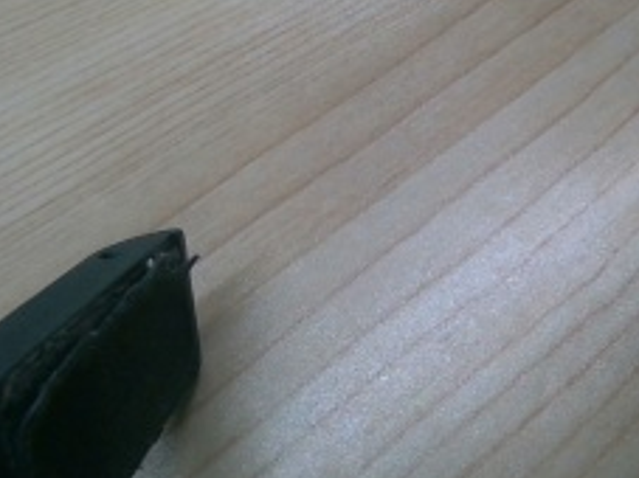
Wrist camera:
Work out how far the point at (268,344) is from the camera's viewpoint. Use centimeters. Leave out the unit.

10.3

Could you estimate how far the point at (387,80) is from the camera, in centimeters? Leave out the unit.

12.0

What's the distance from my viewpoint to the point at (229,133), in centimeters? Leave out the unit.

12.1

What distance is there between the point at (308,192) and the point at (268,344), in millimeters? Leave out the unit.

28

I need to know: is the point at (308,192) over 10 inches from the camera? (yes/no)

No

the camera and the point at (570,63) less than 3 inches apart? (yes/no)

No

